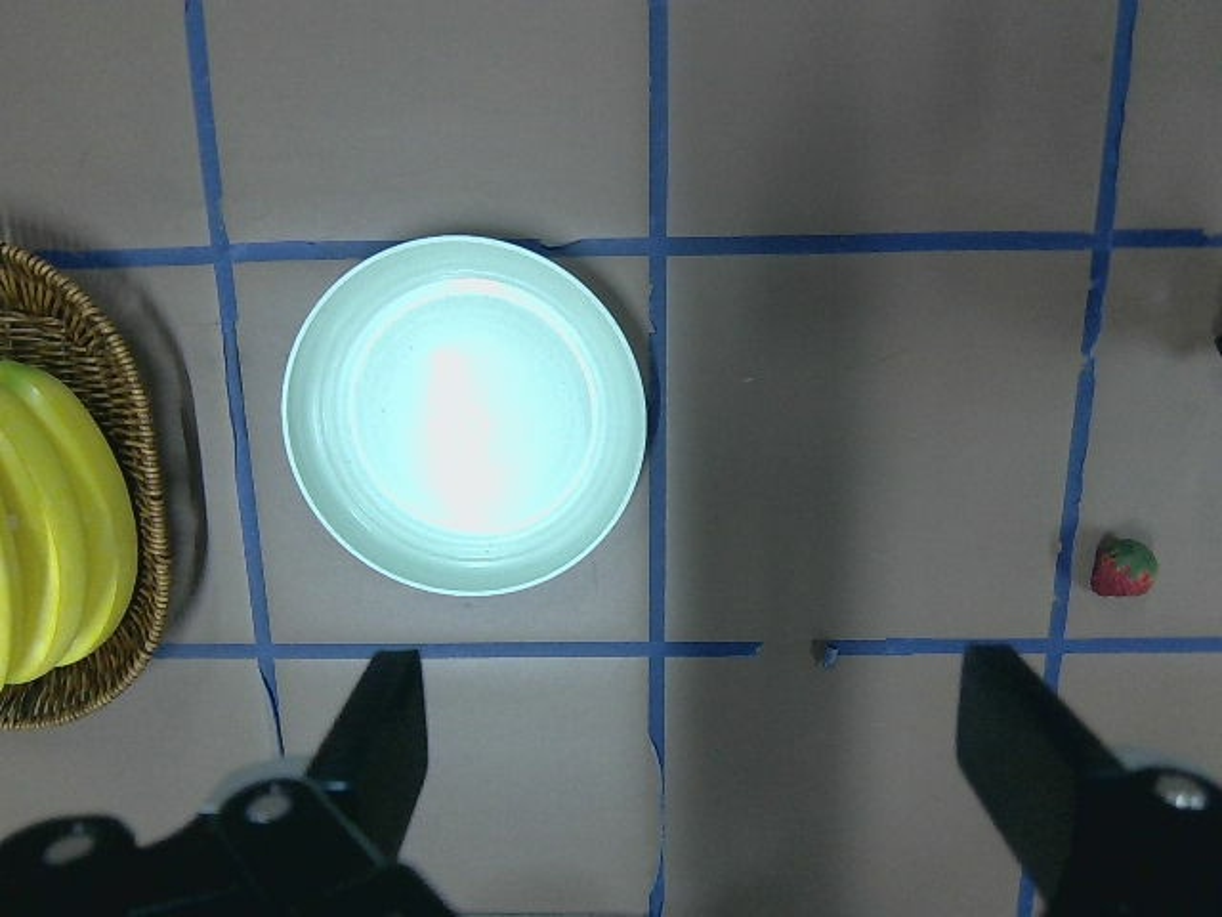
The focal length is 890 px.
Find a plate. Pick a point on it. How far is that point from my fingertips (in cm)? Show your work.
Where the fingertips would meet: pixel (691, 672), depth ≈ 15.9 cm
Plate: pixel (464, 400), depth ≈ 49.3 cm
Ahead = object depth − fingertip depth = 49.3 − 15.9 = 33.4 cm
Right of the fingertips ≈ -10.1 cm
Down from the fingertips ≈ -6.9 cm
Distance = √(ahead² + right² + down²) = √(33.4² + (-10.1)² + (-6.9)²) = 35.6 cm
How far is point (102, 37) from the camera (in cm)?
45.6
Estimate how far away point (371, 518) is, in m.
0.506
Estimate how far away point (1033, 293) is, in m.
0.482
